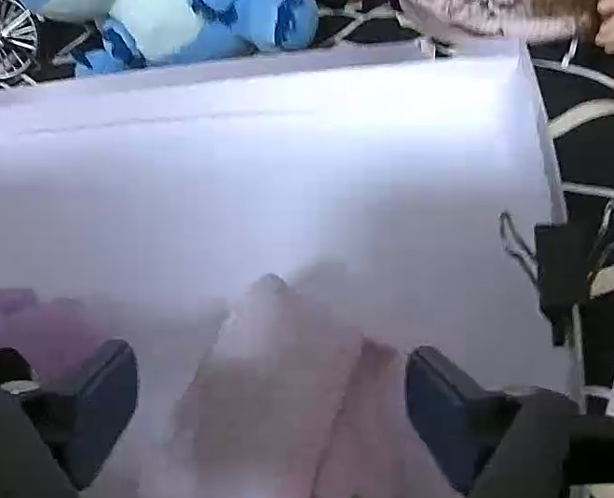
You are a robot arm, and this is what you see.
- Tell me how far into the scene the surface at (329, 168) sits, measured from the camera. A rough figure will do. Don't use digits.
- Two hundred ninety-five millimetres.
- Which of these two is further from the camera: the surface at (113, 293), the surface at (58, 475)?
- The surface at (113, 293).
- How far back from the lens is the surface at (37, 224)? A rough figure will do. Don't use digits.
- Three hundred nine millimetres.
- Tell me the distance from the viewpoint to the surface at (163, 197). A rough figure will do. Don't use digits.
- Three hundred three millimetres.
- Need depth of the surface at (395, 167) from the camera. A rough figure will do. Don't use digits.
- Two hundred eighty-eight millimetres.
- is the surface at (321, 205) further away than 500 millimetres from cam
Reply YES or NO.
- NO.
- how far away is the surface at (395, 167) from the surface at (163, 197)
A rough figure will do. Don't use digits.
- One hundred two millimetres.
